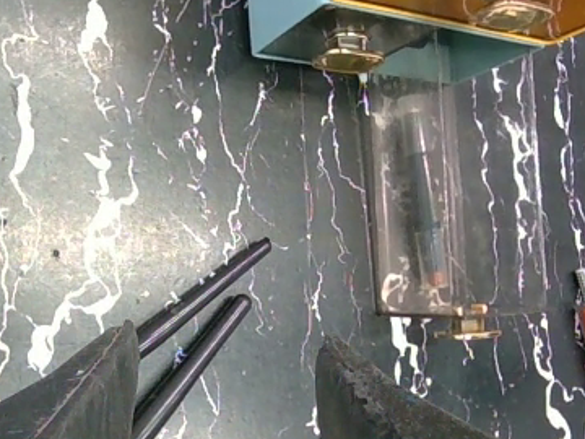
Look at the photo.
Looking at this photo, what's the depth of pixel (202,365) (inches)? 12
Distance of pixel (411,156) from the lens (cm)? 43
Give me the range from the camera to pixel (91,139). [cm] 31
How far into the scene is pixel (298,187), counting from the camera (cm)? 38
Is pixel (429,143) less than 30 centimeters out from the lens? no
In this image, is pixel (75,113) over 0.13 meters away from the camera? yes
